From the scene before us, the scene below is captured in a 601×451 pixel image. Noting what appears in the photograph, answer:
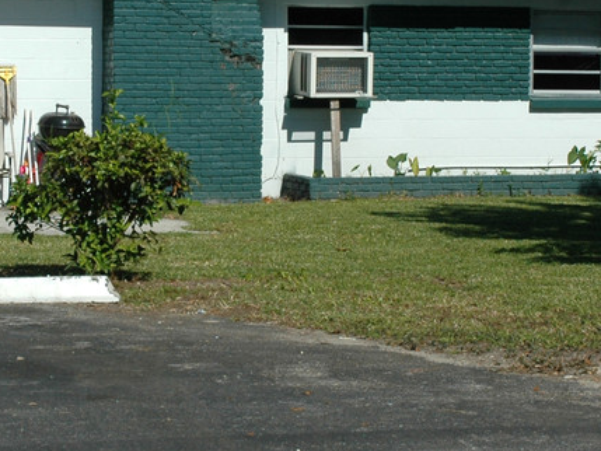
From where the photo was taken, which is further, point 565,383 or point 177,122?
point 177,122

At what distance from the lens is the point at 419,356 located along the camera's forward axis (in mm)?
8516

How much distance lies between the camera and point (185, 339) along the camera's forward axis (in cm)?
882

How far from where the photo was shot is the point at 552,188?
60.5 feet

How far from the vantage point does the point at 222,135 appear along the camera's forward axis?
1716cm

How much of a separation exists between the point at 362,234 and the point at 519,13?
18.7 feet

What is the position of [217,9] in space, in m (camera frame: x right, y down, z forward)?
(-0.91, -2.40, 17.15)

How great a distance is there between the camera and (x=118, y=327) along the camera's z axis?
30.1ft

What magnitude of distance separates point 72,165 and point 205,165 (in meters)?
7.05

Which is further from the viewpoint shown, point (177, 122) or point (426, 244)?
point (177, 122)

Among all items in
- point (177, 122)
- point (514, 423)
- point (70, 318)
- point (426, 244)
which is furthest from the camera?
point (177, 122)

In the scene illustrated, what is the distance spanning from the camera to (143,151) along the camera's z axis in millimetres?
10190

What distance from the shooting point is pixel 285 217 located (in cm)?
1552

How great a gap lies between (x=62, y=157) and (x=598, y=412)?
426 cm

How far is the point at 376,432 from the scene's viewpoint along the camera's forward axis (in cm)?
676

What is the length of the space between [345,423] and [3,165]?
10.0 m

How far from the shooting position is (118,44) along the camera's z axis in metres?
16.6

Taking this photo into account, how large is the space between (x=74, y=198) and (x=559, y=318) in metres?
3.20

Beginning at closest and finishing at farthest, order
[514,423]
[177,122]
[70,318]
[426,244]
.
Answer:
[514,423]
[70,318]
[426,244]
[177,122]

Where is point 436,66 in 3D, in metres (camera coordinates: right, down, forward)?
(1.60, -1.88, 18.48)

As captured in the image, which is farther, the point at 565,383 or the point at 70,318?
the point at 70,318

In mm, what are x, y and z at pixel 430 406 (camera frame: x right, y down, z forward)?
(592, 828, 7272)

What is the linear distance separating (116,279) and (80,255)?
19.7 inches
